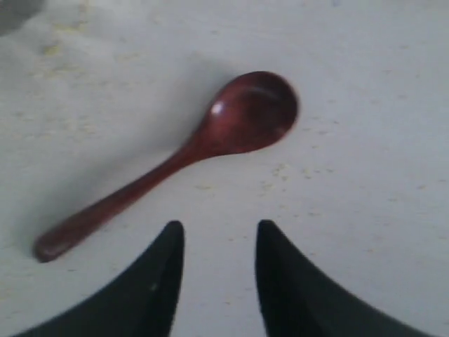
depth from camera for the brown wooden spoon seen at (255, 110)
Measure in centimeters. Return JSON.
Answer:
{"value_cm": 19.6}
